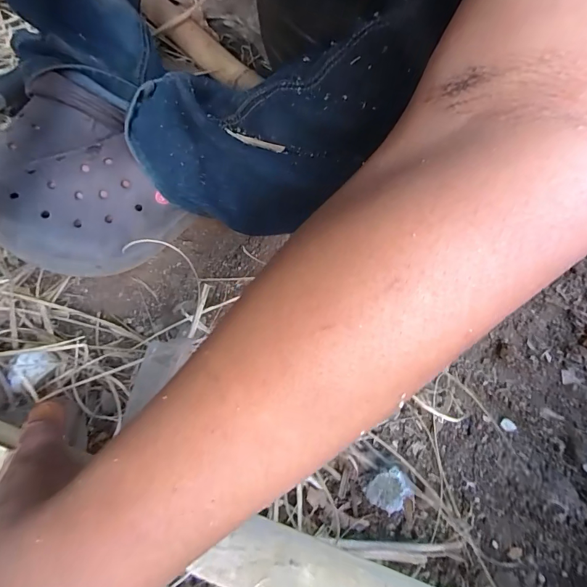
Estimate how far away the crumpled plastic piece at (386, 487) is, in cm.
24.9
